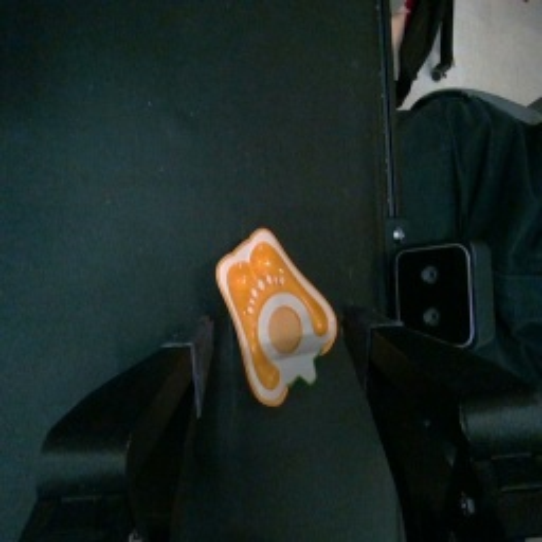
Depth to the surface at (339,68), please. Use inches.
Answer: 8.3 inches
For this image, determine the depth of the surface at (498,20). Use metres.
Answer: 1.414 metres
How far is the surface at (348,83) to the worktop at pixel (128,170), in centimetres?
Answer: 14.0 centimetres
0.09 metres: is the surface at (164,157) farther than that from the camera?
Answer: yes
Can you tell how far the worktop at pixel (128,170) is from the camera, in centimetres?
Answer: 15.9 centimetres
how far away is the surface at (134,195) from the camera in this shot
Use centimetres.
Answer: 16.0 centimetres
